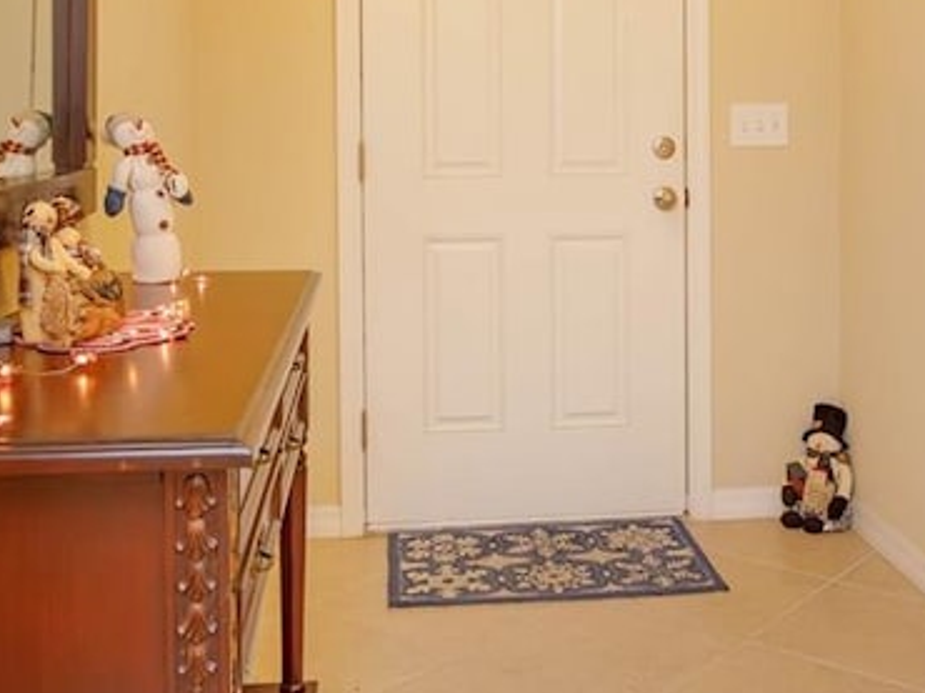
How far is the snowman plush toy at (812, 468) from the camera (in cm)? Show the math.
Opposite edges: (820, 402), (816, 534)
True size ≈ 37.3 cm
Size in the image = sqrt((820 - 816)^2 + (534 - 402)^2) = 132 px
Focal length ≈ 1200 px
Distance from the camera = focal length * true size / size in the image = 1200 * 37.3 / 132 = 339.1 cm
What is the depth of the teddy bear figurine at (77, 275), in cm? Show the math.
Opposite edges: (66, 195), (66, 354)
True size ≈ 17.9 cm
Size in the image = 354 - 195 = 159 px
Distance from the camera = focal length * true size / size in the image = 1200 * 17.9 / 159 = 135.1 cm
